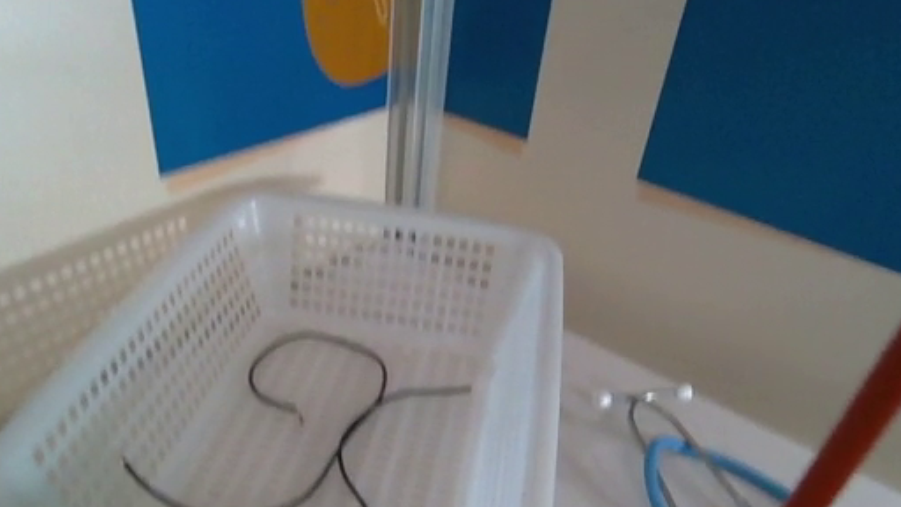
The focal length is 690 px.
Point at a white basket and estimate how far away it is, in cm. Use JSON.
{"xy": [453, 300], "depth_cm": 56.5}
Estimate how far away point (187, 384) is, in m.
0.473
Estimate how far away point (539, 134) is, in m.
0.628
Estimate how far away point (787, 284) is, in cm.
54.3
